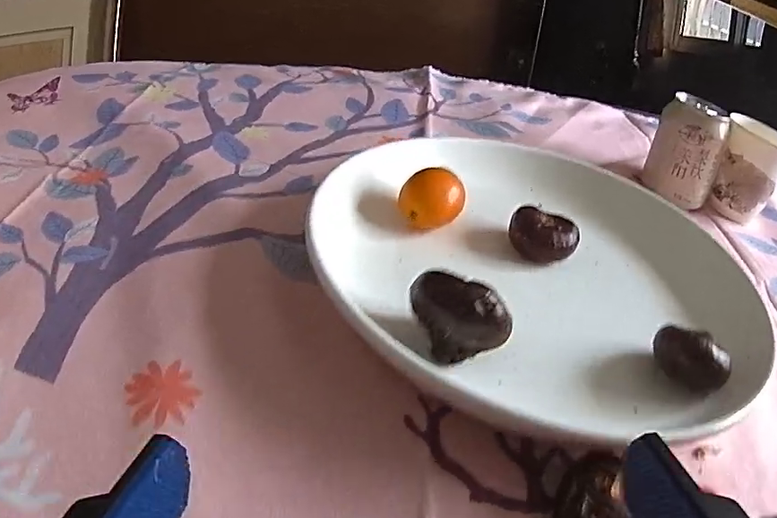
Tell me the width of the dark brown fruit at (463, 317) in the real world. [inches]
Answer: 1.3 in.
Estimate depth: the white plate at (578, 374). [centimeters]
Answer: 24.0 cm.
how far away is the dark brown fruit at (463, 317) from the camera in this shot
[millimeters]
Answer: 215 mm.
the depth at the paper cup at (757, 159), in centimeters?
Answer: 39.1 cm.
